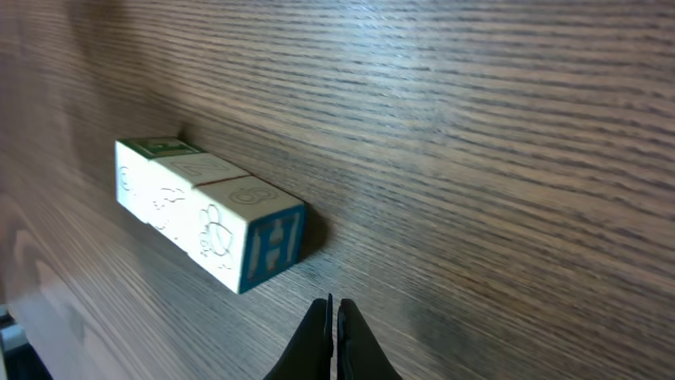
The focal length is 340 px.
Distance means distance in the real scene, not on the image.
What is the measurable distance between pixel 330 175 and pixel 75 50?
0.720 ft

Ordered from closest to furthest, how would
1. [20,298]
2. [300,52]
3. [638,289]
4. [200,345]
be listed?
[638,289], [300,52], [200,345], [20,298]

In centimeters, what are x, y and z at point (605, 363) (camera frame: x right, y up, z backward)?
(6.7, -4.3, -8.4)

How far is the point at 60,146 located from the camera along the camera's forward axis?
0.897 feet

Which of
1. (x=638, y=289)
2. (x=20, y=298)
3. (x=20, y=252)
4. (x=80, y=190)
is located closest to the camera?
(x=638, y=289)

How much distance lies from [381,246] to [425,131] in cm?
4.1

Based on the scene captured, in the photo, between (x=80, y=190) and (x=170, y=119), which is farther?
(x=80, y=190)

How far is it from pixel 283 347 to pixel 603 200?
0.440ft

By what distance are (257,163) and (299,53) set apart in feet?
0.155

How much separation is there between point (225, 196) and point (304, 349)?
7.0cm

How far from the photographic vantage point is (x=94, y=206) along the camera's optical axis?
0.835 ft

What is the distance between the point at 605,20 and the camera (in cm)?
7.3

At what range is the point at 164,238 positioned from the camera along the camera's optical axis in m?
0.201

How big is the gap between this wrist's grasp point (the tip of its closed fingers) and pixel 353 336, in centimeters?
2.6

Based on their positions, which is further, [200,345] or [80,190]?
[80,190]

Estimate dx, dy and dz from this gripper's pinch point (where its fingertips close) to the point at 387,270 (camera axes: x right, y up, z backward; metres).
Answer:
(0.018, 0.007, -0.021)

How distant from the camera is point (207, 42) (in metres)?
0.148

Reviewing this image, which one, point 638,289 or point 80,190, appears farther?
point 80,190

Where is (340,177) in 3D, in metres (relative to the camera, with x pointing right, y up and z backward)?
(0.002, 0.004, -0.120)

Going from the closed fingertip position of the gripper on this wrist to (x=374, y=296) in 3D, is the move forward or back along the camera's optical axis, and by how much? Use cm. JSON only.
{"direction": "forward", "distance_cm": 2.6}

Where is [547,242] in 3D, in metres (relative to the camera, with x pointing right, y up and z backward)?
(0.054, -0.014, -0.086)

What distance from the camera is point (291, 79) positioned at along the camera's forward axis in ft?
0.409

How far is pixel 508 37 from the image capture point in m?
0.083

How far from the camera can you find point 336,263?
128mm

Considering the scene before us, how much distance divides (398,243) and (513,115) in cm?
5.0

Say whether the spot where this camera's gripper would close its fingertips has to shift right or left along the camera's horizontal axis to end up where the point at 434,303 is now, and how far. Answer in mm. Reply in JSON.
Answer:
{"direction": "right", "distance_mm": 32}

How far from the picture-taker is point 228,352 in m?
0.183
